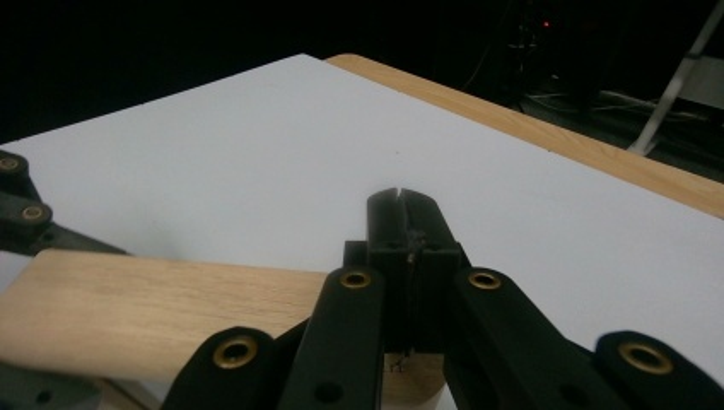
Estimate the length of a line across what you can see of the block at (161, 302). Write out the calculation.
Real span ~ 2.8 cm
Edges: (155, 379), (165, 260)
Span in pixels = sqrt((165 - 155)**2 + (379 - 260)**2) = 119 px
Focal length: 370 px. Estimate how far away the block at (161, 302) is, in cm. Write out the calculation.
Depth = focal length * real span / span in pixels = 370 * 2.8 / 119 = 8.7 cm
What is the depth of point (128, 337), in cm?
8.9
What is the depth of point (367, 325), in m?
0.06
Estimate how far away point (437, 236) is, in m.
0.08
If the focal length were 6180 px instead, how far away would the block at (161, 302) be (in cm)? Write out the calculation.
Depth = focal length * real span / span in pixels = 6180 * 2.8 / 119 = 145.4 cm
